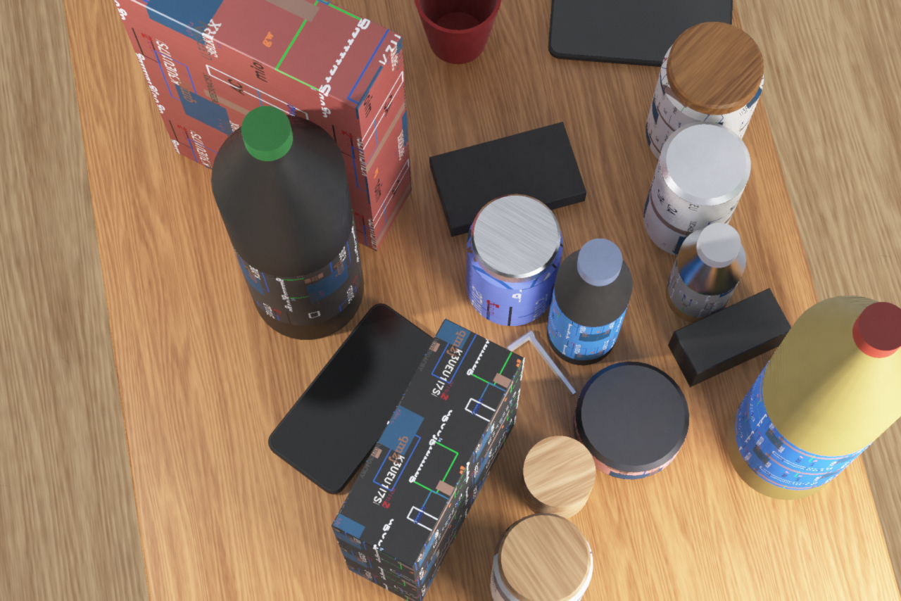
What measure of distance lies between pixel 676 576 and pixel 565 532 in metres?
0.157

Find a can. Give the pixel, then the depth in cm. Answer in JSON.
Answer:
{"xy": [631, 419], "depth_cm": 125.0}

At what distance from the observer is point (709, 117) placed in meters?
1.238

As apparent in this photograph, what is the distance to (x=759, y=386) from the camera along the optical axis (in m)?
1.148

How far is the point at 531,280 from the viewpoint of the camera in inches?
47.76

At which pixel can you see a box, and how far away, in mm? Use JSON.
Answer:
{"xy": [506, 172], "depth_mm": 1325}

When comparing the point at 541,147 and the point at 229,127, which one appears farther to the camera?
the point at 541,147

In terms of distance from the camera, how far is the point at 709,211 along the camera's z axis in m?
1.224

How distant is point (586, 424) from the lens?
1.249m

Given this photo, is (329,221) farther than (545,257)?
No

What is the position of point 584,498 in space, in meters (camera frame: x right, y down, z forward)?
(0.097, 0.144, 1.218)

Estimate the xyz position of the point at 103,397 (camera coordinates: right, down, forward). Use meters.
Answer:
(-0.468, 0.130, 2.264)

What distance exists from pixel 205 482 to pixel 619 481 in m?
0.313

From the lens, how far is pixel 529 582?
112.1 cm

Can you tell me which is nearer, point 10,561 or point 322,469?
point 322,469

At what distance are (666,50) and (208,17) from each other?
43.9 cm

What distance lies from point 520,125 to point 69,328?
3.648 feet

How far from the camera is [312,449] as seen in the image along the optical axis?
1271mm

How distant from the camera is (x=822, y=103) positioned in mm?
2391
